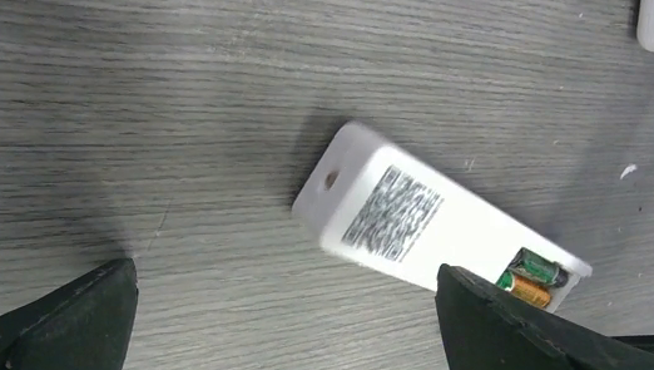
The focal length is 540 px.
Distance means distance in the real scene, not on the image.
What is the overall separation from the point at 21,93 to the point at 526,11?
151mm

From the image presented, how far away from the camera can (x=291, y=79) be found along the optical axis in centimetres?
14.8

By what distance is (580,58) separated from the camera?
0.671 feet

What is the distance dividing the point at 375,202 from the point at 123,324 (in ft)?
0.245

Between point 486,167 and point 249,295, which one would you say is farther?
point 486,167

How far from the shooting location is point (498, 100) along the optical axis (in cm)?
19.3

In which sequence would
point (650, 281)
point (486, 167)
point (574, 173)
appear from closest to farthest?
1. point (486, 167)
2. point (574, 173)
3. point (650, 281)

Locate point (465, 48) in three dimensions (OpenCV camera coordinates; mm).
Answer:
(43, -43, 174)

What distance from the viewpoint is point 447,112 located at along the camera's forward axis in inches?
7.20

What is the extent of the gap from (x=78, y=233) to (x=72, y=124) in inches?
1.17

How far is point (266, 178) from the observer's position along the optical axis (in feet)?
0.518

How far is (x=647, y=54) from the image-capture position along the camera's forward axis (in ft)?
0.737

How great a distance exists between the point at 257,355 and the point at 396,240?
6.8 centimetres

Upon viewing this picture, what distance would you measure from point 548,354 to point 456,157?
0.115 m

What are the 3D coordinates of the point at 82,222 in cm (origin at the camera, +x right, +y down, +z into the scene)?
(-6.3, 1.0, 13.5)

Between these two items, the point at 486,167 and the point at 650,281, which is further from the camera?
the point at 650,281

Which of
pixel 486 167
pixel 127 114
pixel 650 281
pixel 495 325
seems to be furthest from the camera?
pixel 650 281

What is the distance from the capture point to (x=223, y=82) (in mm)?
138

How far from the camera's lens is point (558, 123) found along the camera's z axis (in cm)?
21.6

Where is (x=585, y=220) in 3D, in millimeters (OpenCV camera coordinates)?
(121, 17, 260)

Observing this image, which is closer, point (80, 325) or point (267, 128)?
point (80, 325)

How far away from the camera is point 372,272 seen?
20.0 centimetres
